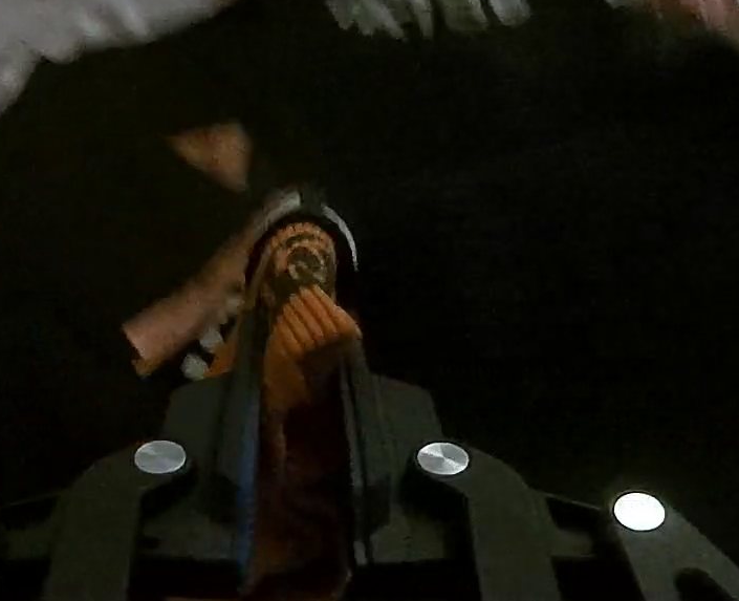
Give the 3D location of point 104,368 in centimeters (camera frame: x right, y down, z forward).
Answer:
(-9.1, 2.6, 21.0)

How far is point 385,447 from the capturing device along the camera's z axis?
0.092m

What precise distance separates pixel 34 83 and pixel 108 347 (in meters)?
0.205

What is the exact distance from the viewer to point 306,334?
0.113 meters

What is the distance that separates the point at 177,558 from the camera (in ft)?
0.233

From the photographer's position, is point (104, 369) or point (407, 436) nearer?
point (407, 436)

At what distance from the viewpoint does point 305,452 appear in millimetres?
108

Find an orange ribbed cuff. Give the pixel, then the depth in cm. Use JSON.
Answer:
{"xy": [304, 312], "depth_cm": 11.8}

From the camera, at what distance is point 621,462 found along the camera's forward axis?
0.535 feet

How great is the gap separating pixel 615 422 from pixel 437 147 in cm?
12.0

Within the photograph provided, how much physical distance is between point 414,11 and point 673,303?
184 mm

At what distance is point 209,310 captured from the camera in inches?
7.98

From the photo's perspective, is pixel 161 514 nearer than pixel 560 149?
Yes

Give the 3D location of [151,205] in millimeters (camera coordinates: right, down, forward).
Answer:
(-87, -37, 246)

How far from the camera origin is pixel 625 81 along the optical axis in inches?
8.94

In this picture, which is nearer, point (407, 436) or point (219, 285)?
point (407, 436)

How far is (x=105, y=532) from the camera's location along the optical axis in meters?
0.069

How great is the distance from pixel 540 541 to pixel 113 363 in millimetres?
175
